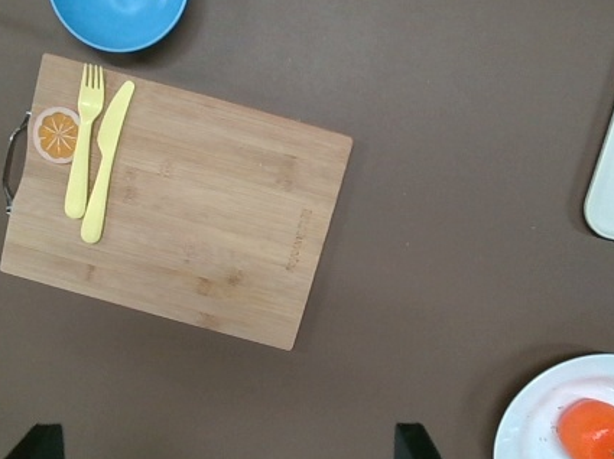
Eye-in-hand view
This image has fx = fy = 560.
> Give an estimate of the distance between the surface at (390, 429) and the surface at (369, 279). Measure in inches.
6.9
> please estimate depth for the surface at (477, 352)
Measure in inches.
24.9
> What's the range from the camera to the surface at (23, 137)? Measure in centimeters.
56.5
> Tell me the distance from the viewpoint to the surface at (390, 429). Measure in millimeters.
639
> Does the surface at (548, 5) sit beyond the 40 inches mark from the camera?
no
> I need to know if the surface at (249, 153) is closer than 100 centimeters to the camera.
yes
